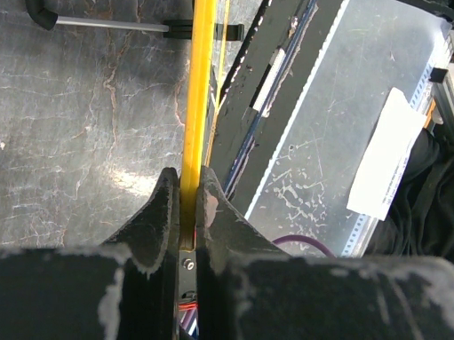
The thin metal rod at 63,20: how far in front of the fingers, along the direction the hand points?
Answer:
Ignoring sideways offset, the thin metal rod at 63,20 is ahead of the fingertips along the approach axis by 12.5 cm.
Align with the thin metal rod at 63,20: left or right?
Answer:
Relative to the end effector, the thin metal rod at 63,20 falls on the left.
